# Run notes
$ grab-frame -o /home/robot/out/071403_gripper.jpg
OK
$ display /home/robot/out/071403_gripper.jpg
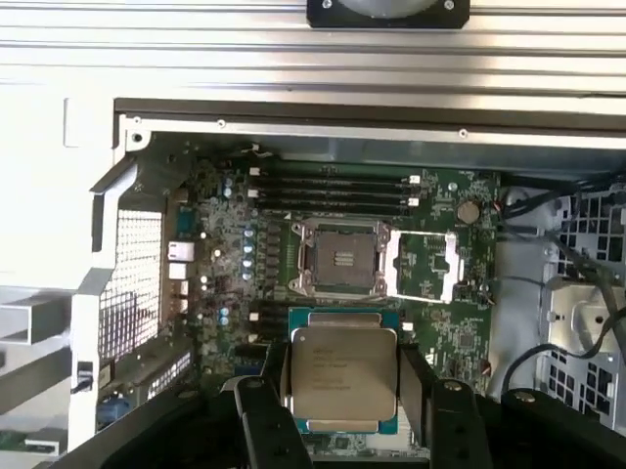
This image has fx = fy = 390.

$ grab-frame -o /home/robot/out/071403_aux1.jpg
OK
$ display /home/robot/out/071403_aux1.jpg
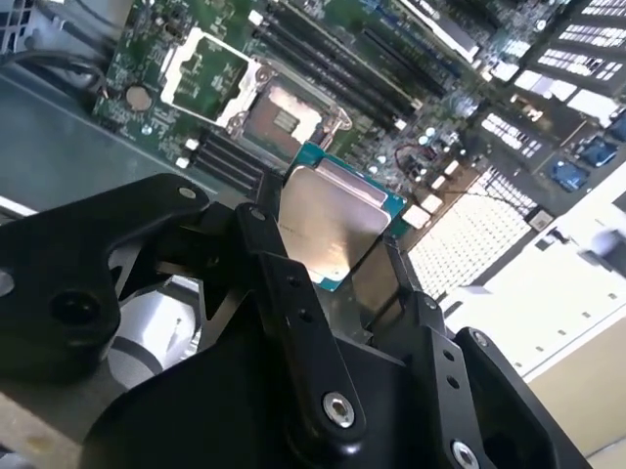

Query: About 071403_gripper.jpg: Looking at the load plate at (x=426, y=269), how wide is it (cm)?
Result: 6.9 cm
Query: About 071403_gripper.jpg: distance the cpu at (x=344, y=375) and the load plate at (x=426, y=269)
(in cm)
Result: 23.5 cm
